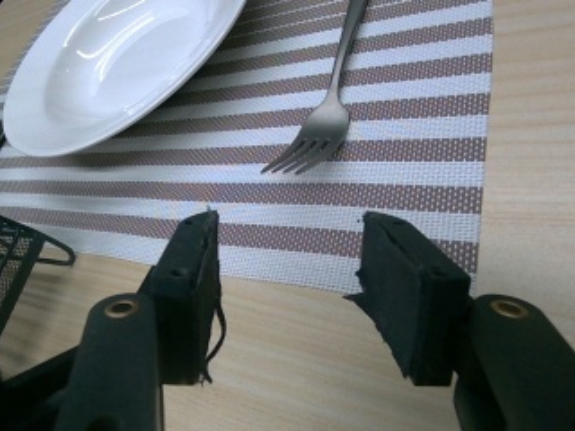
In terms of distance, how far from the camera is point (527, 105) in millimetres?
161

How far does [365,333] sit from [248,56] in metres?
0.181

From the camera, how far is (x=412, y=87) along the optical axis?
185 millimetres

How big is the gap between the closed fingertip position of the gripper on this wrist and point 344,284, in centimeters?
5.1

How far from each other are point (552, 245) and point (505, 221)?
15mm

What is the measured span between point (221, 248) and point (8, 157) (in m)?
0.245

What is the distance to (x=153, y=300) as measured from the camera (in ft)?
0.231

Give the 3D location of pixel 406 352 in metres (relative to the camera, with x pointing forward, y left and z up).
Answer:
(0.079, -0.023, -0.027)

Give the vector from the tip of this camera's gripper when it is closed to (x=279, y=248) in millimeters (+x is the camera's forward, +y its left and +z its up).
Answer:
(59, 4, -8)

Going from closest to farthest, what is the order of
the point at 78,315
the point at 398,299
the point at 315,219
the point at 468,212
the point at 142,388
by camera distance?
1. the point at 142,388
2. the point at 398,299
3. the point at 468,212
4. the point at 315,219
5. the point at 78,315

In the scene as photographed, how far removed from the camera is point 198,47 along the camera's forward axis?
0.699 feet

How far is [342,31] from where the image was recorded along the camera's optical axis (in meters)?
0.213

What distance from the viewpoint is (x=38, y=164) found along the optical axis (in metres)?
0.282

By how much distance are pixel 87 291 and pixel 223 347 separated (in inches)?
3.69

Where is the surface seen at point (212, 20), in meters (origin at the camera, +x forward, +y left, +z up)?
(0.229, 0.045, 0.116)

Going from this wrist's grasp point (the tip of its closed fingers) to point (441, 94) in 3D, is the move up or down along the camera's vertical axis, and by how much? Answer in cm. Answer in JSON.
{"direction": "up", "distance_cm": 6.0}

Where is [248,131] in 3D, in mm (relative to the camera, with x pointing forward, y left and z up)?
(212, 21, 45)

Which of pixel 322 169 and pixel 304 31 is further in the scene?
pixel 304 31

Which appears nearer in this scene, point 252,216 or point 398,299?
point 398,299

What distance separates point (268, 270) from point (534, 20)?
15.9 centimetres

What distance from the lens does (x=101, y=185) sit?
0.240 meters

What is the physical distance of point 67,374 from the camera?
6.3 centimetres

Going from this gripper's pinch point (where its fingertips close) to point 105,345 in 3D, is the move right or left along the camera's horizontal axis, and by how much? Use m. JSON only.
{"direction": "left", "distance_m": 0.028}

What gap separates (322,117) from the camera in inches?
7.64

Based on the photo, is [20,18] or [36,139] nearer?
[36,139]

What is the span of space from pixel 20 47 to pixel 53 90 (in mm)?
208

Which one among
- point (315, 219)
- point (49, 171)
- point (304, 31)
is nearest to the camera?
point (315, 219)
